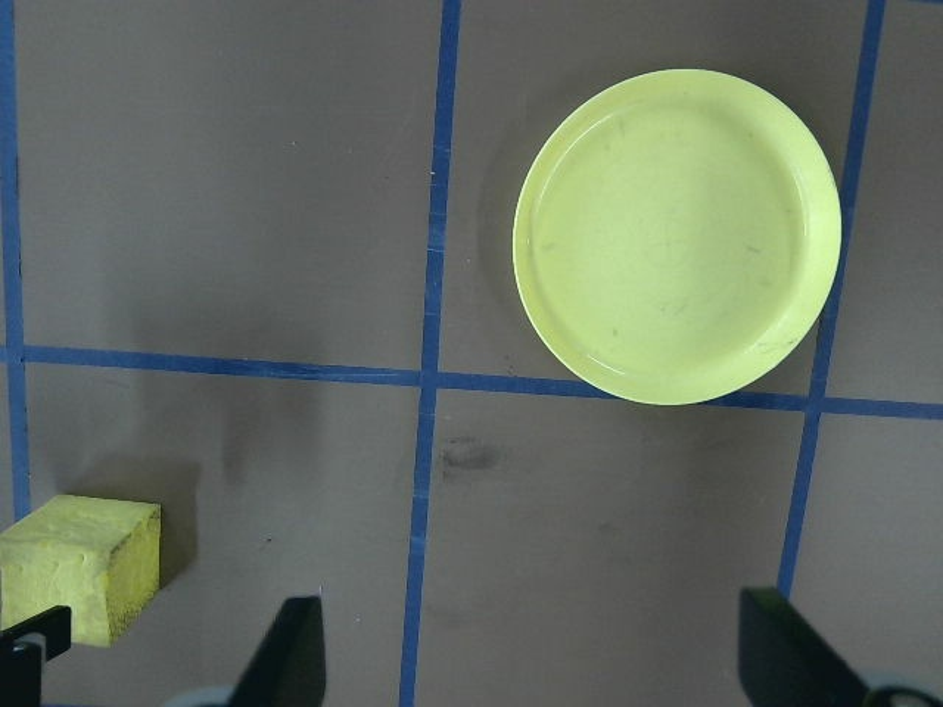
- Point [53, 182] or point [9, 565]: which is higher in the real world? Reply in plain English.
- Of point [53, 182] and point [9, 565], point [9, 565] is higher.
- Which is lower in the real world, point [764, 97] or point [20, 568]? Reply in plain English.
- The one that's lower is point [764, 97].
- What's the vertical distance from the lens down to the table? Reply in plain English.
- The camera is 39.9 centimetres above the table.
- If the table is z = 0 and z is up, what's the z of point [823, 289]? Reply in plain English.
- Relative to the table, the height of point [823, 289] is 1.5 centimetres.
